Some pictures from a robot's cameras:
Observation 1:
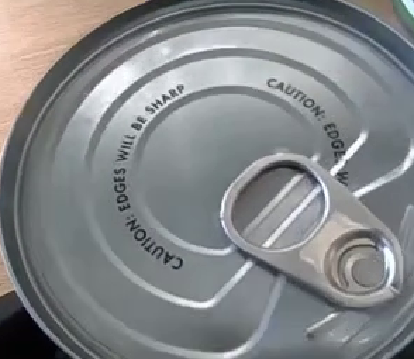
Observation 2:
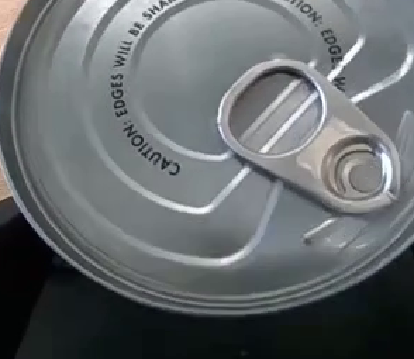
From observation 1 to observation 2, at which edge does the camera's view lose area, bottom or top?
top
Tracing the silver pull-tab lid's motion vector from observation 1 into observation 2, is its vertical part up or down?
up
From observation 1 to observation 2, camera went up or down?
down
